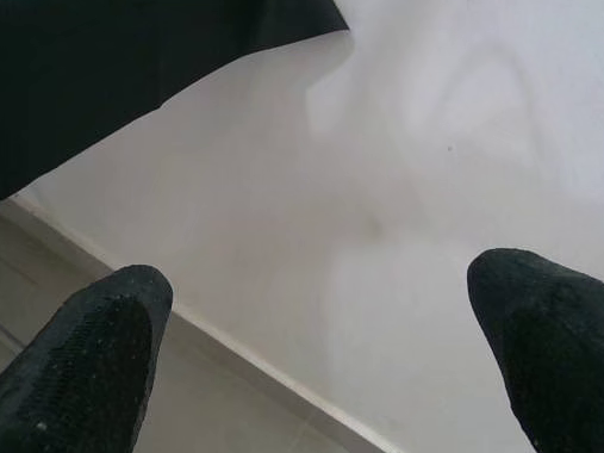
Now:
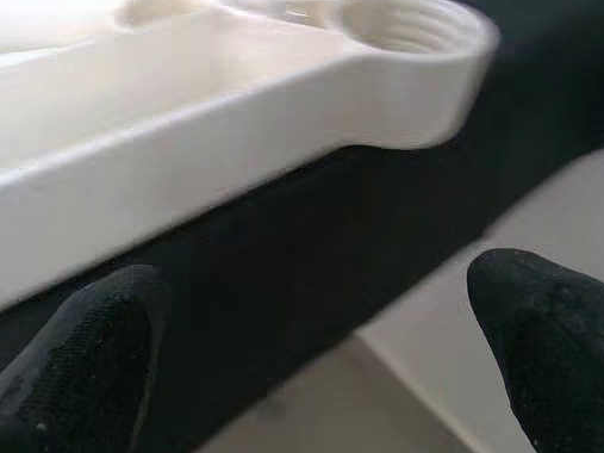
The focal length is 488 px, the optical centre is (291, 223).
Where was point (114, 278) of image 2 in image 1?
on the gripper
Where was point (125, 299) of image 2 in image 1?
on the gripper
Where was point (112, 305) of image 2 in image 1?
on the gripper
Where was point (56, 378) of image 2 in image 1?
on the gripper
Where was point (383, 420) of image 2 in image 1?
[191, 335]
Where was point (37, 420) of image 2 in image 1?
on the gripper
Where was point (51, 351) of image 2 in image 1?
on the gripper
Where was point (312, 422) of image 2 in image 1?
hidden
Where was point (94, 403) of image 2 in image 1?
on the gripper
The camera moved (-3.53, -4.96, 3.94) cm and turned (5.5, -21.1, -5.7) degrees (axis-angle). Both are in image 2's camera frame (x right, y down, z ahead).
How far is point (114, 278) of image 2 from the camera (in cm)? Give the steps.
Same point in image 1: it moves with the camera, so can't triangulate
Depth by eye ≈ 8.7 cm
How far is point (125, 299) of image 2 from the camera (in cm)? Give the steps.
Same point in image 1: it moves with the camera, so can't triangulate
Depth by eye ≈ 8.1 cm
